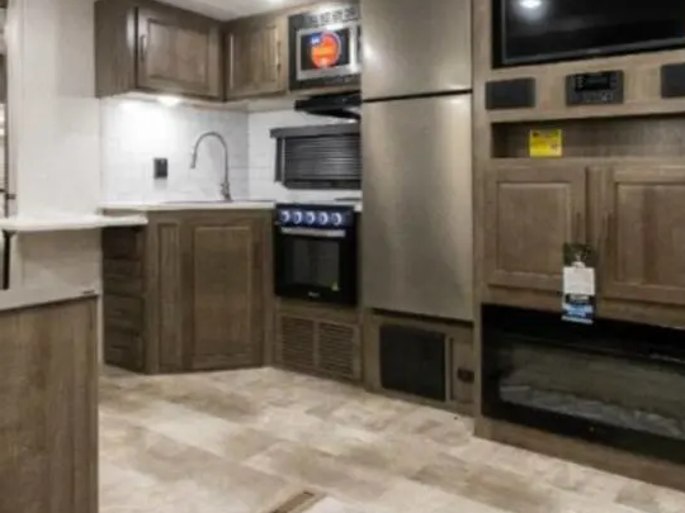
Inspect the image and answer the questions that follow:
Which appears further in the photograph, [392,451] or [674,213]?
[392,451]

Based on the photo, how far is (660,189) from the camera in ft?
6.18

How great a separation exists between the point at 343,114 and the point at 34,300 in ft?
7.42

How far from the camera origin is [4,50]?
3489mm

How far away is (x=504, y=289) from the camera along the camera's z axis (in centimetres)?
237

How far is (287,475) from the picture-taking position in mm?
2323

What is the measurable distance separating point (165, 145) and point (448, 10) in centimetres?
234

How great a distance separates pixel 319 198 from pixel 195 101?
102 cm

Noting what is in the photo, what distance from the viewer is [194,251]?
3.55 m

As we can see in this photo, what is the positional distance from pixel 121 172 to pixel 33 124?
56cm

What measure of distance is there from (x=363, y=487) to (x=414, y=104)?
5.40ft

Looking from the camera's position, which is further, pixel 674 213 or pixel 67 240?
pixel 67 240

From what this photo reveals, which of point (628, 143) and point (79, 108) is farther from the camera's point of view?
point (79, 108)

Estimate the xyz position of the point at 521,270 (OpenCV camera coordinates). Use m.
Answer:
(0.74, 0.06, 2.29)

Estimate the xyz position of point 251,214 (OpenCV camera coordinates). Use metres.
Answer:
(-0.52, -0.27, 3.60)

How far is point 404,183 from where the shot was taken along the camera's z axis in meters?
2.82

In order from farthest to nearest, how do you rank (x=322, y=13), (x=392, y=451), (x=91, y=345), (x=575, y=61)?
(x=322, y=13)
(x=392, y=451)
(x=575, y=61)
(x=91, y=345)

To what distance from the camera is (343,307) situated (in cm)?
327

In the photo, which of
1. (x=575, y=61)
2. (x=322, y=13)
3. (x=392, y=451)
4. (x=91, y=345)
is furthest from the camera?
(x=322, y=13)

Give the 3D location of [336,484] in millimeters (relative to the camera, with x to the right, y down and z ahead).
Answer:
(1, 798, 2233)

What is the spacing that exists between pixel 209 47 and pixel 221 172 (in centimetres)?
96

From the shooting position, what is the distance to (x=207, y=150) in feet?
14.1

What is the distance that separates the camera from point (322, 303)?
132 inches
